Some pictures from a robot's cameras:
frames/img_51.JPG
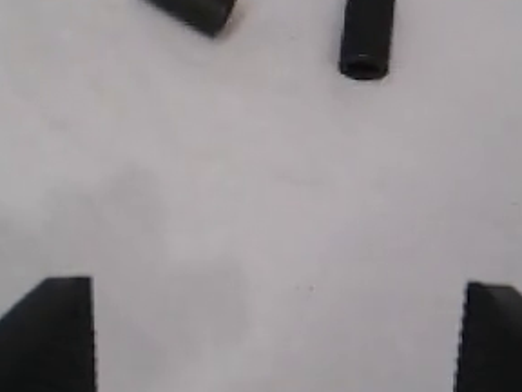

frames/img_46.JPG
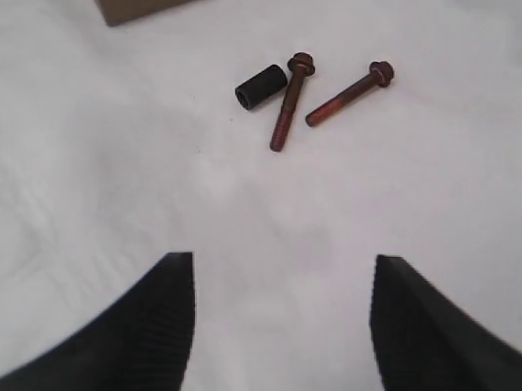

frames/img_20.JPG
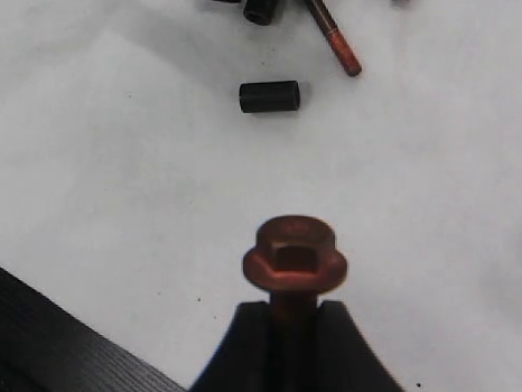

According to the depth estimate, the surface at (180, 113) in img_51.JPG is 29.0 centimeters from the camera.
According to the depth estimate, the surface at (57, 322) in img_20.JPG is 34.8 centimeters from the camera.
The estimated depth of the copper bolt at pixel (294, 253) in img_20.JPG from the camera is 9.5 centimeters.
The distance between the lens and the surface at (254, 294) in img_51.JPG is 27.9 centimeters.
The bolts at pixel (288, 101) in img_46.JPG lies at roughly 31.1 centimeters from the camera.
